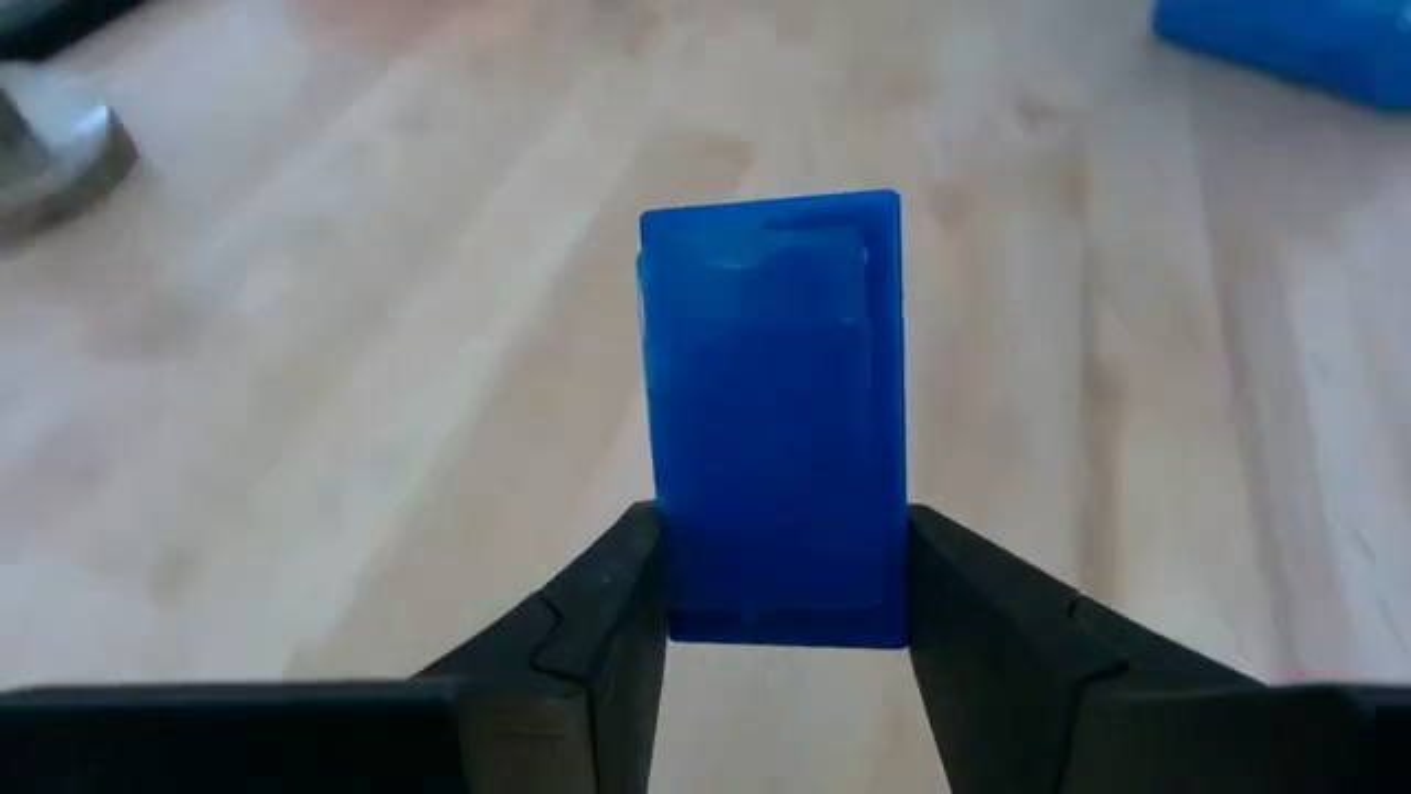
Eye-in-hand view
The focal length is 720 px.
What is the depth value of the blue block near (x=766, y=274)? Somewhere near 3.6 inches.
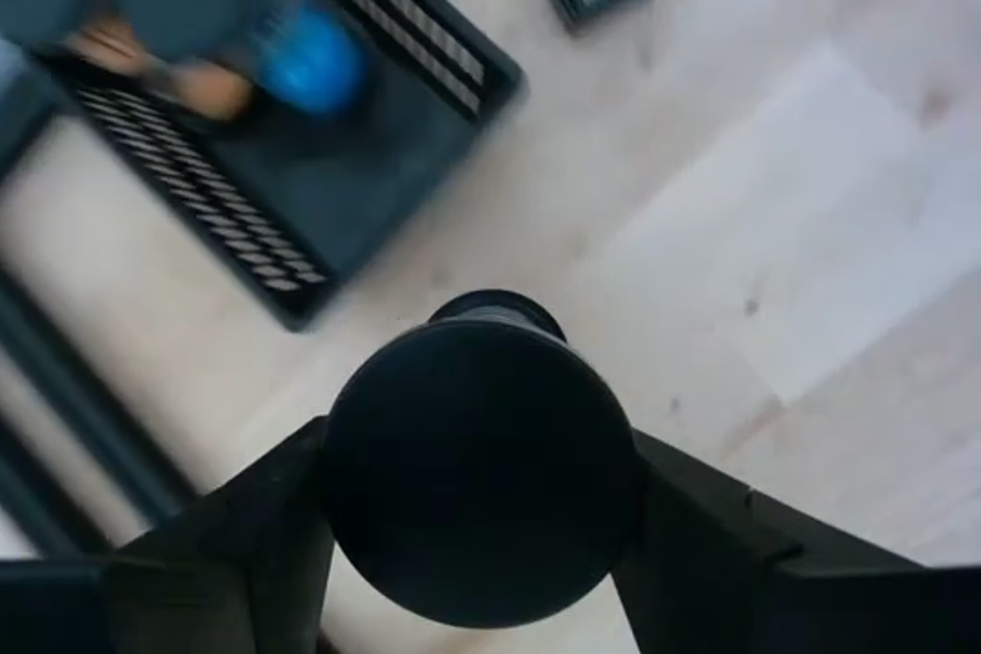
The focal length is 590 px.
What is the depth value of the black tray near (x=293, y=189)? Somewhere near 9.6 inches.
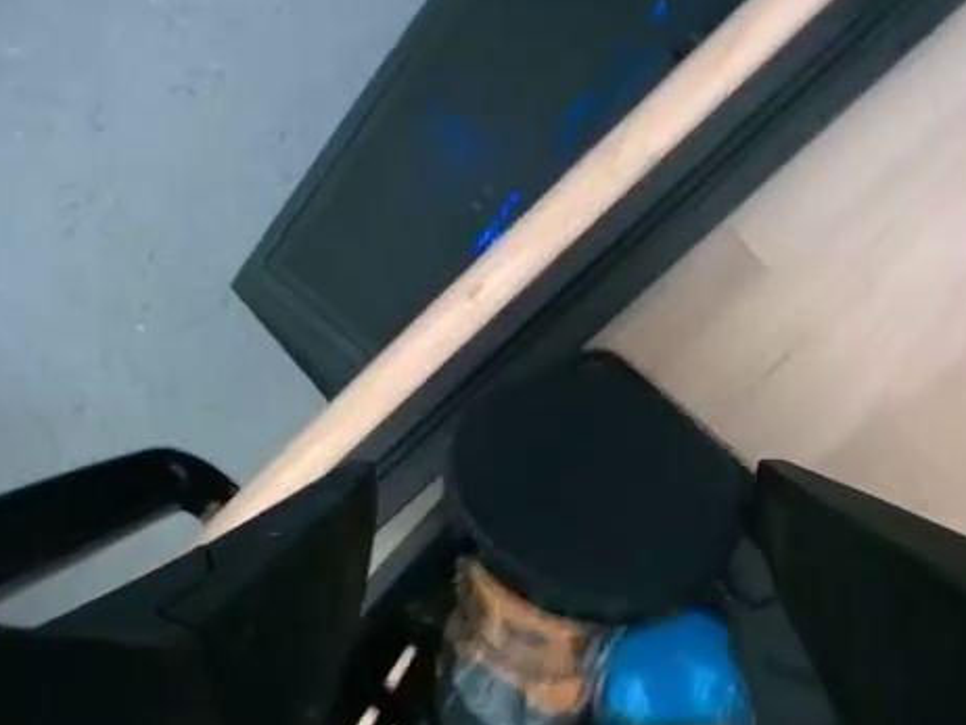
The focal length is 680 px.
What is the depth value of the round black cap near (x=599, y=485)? Somewhere near 4.1 inches.
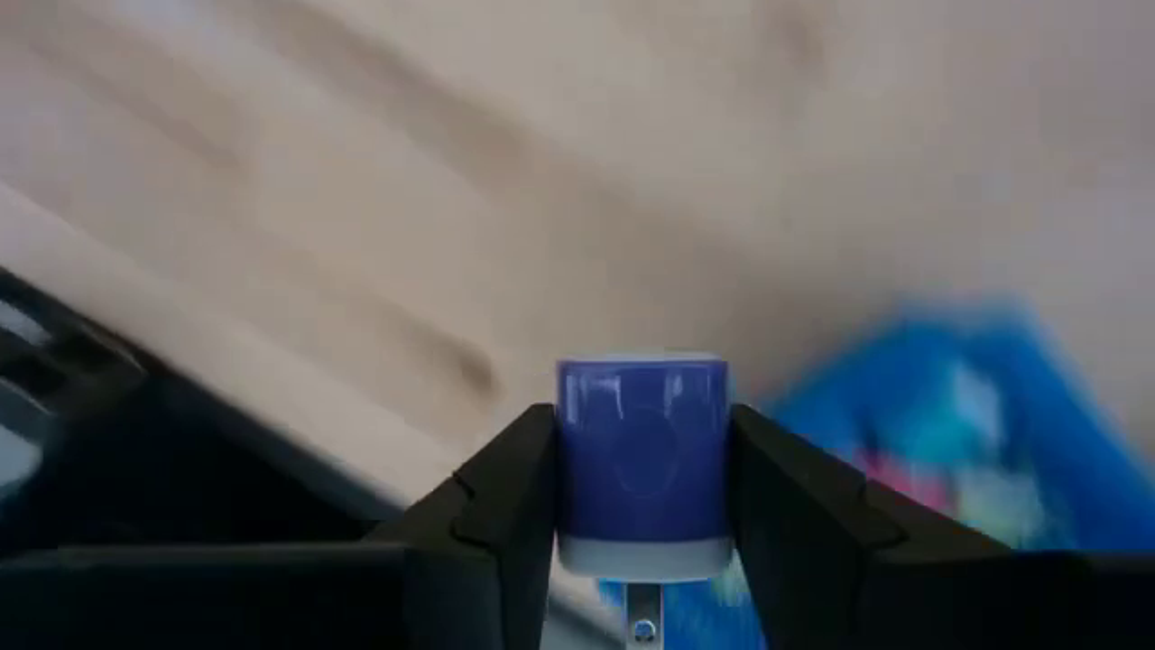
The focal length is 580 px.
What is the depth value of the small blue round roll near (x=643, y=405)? Somewhere near 3.4 inches.
